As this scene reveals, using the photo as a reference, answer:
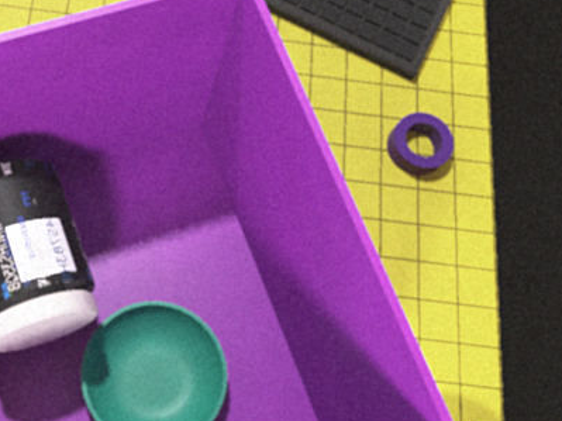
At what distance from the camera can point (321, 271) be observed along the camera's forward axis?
0.500 meters

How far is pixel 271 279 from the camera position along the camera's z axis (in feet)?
2.003

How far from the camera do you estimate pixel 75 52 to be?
1.527ft

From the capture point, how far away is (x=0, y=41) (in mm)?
419

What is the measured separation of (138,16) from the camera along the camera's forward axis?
0.457 meters

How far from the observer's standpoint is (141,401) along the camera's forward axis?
58.0 cm
